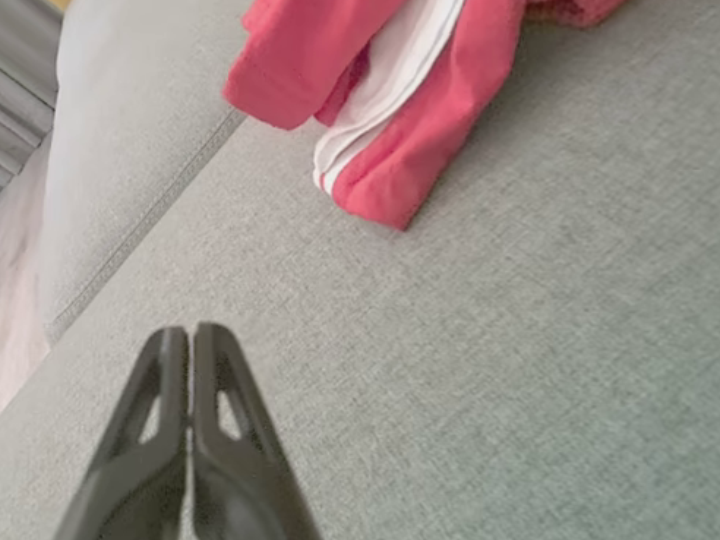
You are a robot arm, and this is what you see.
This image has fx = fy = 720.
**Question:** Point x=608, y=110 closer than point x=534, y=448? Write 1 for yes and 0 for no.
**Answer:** 0

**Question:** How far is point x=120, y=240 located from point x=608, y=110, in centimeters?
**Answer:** 47.5 cm

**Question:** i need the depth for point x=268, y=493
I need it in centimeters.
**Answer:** 7.3 cm

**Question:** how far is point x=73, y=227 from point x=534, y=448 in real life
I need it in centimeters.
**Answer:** 58.7 cm

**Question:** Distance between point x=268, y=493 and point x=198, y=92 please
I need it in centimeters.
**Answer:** 58.6 cm

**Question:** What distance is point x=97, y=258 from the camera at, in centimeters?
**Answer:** 61.5 cm

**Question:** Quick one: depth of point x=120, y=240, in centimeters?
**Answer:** 60.9 cm

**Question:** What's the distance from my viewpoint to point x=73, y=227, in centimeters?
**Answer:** 66.5 cm

